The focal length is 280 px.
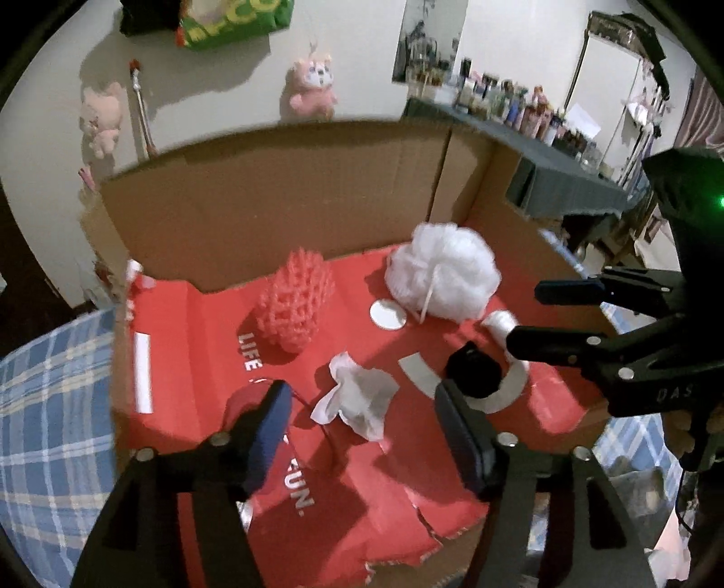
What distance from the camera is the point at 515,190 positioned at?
2.130ft

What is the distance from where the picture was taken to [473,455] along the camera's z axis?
69 mm

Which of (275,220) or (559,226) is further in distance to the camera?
(559,226)

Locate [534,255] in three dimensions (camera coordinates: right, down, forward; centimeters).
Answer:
(17.4, -5.9, 23.7)

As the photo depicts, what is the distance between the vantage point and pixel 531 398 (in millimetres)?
201

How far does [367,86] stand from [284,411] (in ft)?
3.843

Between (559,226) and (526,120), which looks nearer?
(526,120)

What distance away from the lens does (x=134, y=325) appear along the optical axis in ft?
0.481

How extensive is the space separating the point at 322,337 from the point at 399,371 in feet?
0.214

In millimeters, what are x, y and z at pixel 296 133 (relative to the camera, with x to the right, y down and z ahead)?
(-45, -123, 156)

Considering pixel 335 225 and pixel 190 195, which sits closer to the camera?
pixel 190 195

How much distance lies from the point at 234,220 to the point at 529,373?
28.1 cm

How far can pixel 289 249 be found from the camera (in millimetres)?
237

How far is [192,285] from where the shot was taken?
0.208m

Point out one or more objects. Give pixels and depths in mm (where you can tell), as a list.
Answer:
- white bath pouf (446, 278): 207 mm
- crumpled white tissue (358, 400): 171 mm
- open cardboard box (272, 213): 200 mm
- pink foam net (297, 308)

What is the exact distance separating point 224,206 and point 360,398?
16.6 centimetres

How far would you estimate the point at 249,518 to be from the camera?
0.409 ft

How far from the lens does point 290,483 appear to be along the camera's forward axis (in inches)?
5.85
